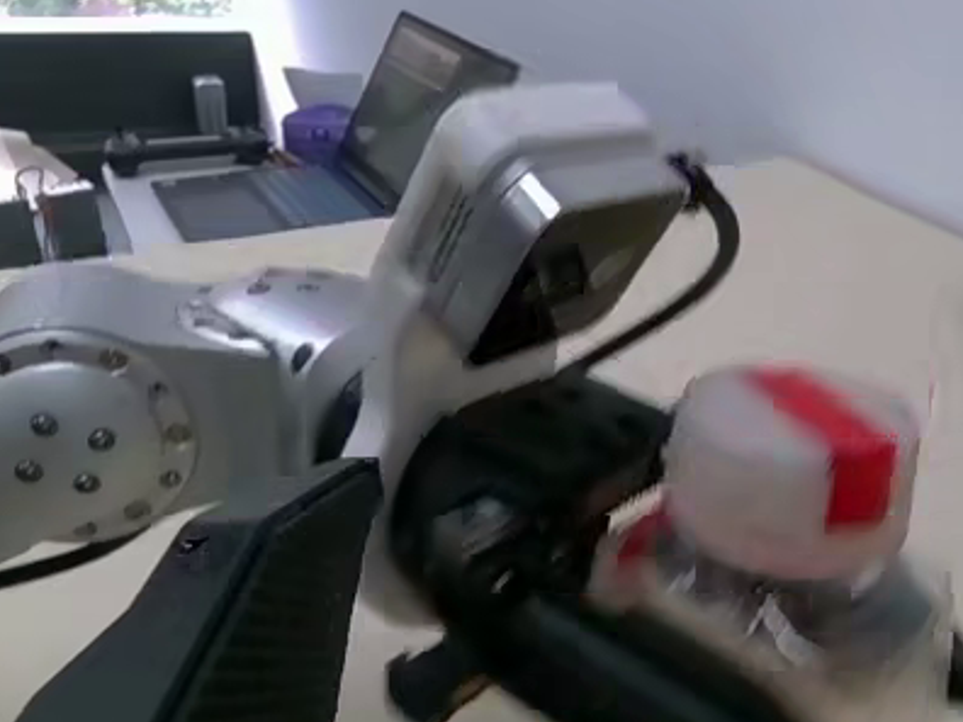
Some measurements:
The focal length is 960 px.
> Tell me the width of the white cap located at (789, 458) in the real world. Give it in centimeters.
3.8 centimeters
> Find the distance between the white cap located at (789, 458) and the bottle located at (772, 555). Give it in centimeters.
1.7 centimeters
